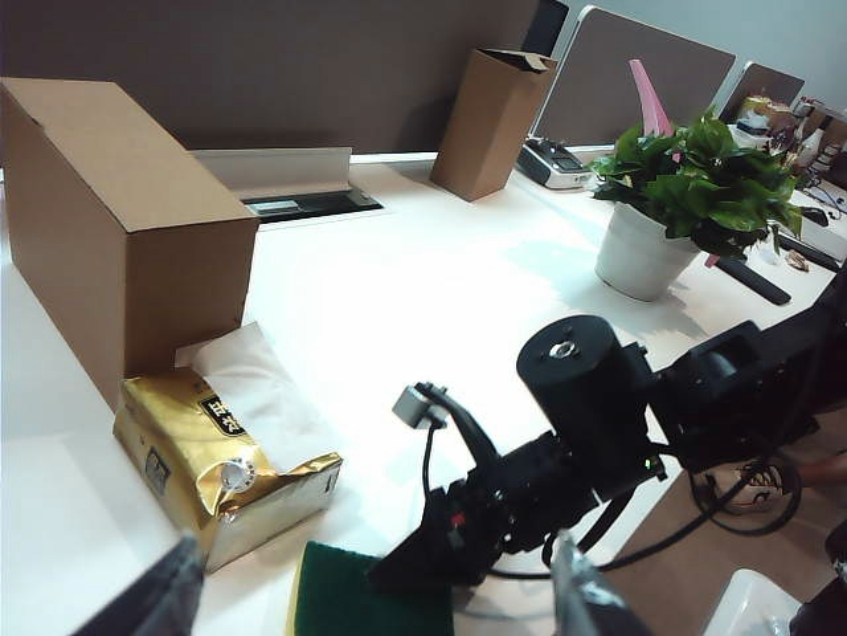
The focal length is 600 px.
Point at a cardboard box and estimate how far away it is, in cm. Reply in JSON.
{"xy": [134, 241], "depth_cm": 36.8}
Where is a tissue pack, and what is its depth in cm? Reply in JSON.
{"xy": [209, 476], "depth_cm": 38.1}
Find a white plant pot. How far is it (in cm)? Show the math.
Position in the image: (639, 261)
Endpoints: (605, 237), (675, 277)
Span in the image = sqrt((675 - 605)^2 + (277 - 237)^2) = 81 px
Actual span ≈ 12.6 cm
Distance from the camera = focal length * actual span / span in the image = 600 * 12.6 / 81 = 93.3 cm
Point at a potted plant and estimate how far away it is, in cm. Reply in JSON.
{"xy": [690, 192], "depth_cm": 82.8}
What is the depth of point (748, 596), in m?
0.536
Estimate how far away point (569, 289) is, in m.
0.933
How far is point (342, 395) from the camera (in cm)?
56.5
